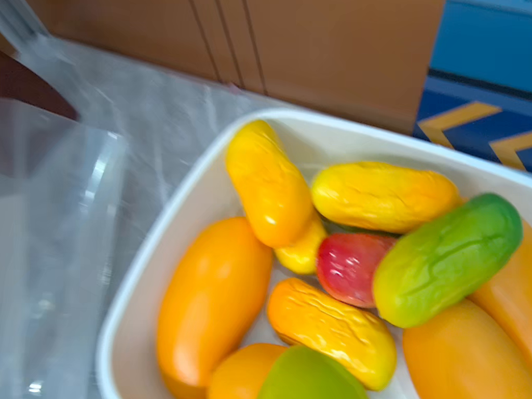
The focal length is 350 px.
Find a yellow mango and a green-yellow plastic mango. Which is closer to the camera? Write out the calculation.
Yellow mango: pixel (372, 195), depth ≈ 27.2 cm
Green-yellow plastic mango: pixel (445, 258), depth ≈ 23.8 cm
Compare the depths: 23.8 < 27.2
Closer: green-yellow plastic mango
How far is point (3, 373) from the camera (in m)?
0.332
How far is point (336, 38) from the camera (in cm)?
36.2
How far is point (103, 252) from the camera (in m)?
0.380
